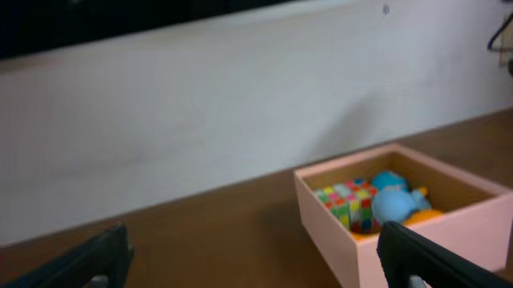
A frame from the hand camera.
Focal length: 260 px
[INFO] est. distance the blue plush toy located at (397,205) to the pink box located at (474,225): 8.4 cm
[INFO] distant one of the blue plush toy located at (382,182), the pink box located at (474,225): the blue plush toy
